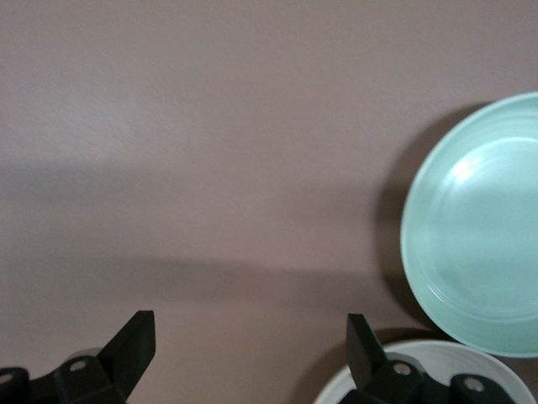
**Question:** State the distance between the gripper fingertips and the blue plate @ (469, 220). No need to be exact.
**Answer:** About 0.19m

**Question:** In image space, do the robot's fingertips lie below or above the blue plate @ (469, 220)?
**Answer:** Below

